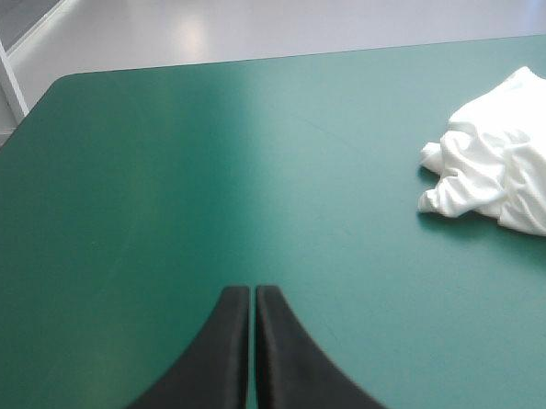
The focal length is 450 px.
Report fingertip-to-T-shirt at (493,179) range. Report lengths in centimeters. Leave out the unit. 33.1
